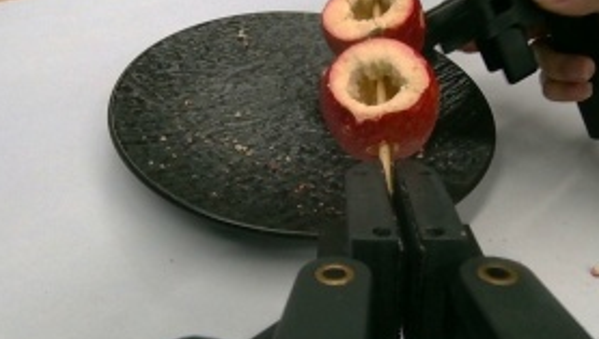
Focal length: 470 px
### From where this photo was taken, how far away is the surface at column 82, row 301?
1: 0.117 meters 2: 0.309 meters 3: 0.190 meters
3: 0.190 meters

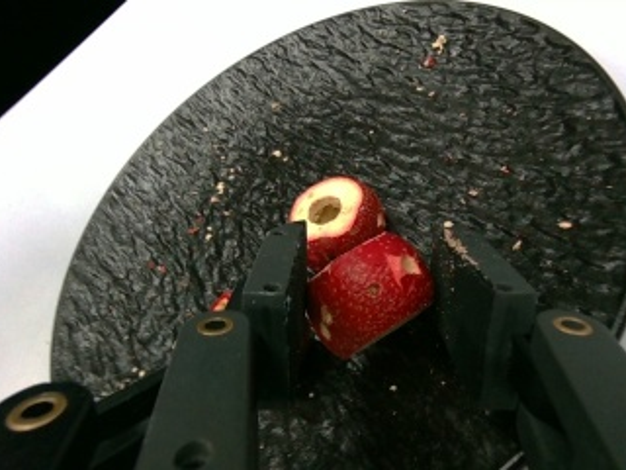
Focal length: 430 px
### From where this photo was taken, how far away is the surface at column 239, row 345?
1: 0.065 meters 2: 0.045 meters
1: 0.065 meters

